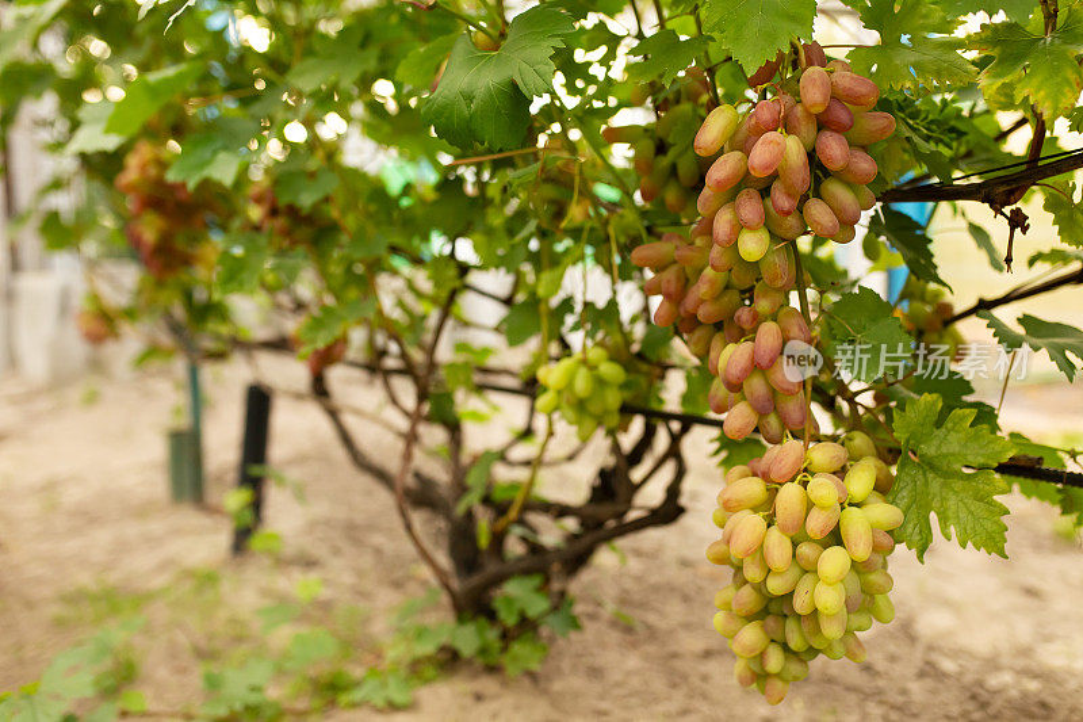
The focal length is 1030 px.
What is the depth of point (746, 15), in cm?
59.3
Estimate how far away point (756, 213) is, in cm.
61.0
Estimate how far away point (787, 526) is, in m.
0.613
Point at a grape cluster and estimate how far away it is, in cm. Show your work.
Pixel: (804, 557)
Opposite edges: (766, 698), (848, 435)
Span in pixels = √((848 - 766)² + (698 - 435)²) = 275 px
Actual span ≈ 16.9 cm
Depth = focal length · actual span / span in pixels = 1030 · 16.9 / 275 = 63.3 cm
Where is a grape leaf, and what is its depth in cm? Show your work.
Pixel: (949, 477)
Opposite edges: (925, 394), (975, 547)
Span in pixels = √((975 - 925)² + (547 - 394)²) = 161 px
Actual span ≈ 10.0 cm
Depth = focal length · actual span / span in pixels = 1030 · 10.0 / 161 = 64.0 cm
